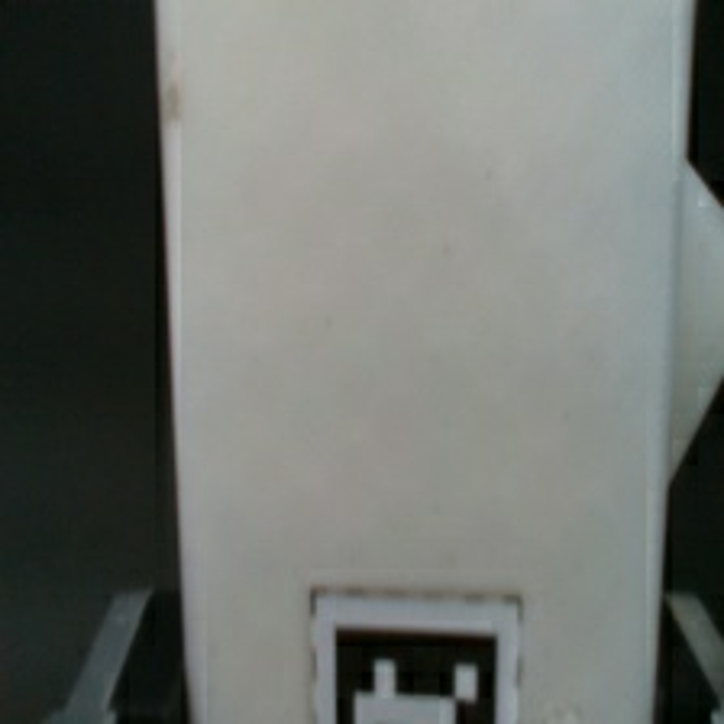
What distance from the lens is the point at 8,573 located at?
0.832 feet

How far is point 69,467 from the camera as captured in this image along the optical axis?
0.246m

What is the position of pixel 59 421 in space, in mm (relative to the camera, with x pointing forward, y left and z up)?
(244, 146, -18)

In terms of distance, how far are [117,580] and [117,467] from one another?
3.2 cm

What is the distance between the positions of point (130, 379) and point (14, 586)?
8.9 cm

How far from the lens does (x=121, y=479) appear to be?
0.800ft

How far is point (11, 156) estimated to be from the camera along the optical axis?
231 mm

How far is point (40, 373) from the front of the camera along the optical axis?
0.793 ft

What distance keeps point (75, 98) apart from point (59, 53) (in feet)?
0.041

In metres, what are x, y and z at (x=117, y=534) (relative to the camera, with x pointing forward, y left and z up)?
(0.247, 0.120, -0.048)

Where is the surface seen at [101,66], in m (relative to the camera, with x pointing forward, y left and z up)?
(0.224, 0.116, 0.071)

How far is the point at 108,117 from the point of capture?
227 millimetres

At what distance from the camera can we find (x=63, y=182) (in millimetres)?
231

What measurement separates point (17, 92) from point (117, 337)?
0.244ft

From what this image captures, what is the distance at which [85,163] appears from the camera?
23.0 centimetres

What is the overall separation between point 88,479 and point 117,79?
10.6 centimetres

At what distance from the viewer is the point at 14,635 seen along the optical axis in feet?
0.840

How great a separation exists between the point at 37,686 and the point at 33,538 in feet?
0.146
